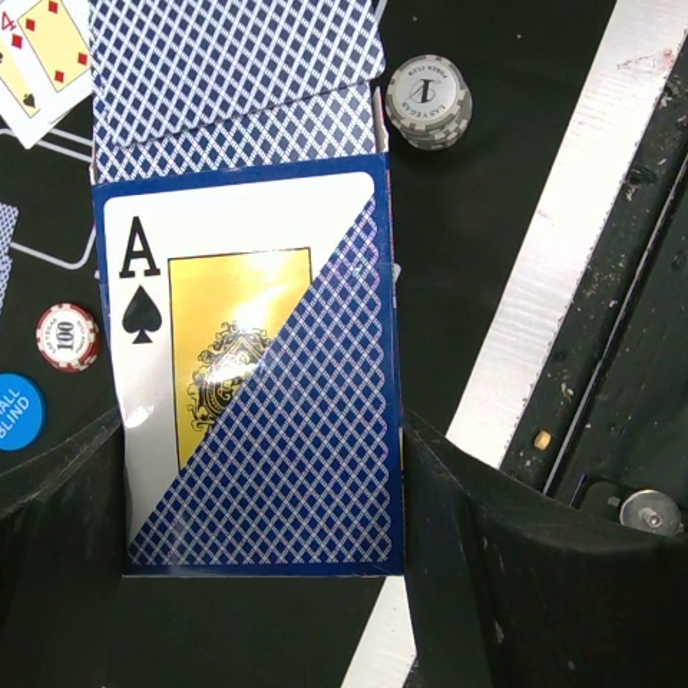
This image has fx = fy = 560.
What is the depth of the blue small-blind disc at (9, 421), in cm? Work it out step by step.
Physical span ~ 5.1 cm
Edges: (9, 373), (9, 450)
Span in the image = 450 - 373 = 77 px
Distance from the camera = focal length * physical span / span in the image = 560 * 5.1 / 77 = 37.1 cm
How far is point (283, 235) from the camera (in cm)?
11.8
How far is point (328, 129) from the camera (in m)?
0.119
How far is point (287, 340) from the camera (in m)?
0.119
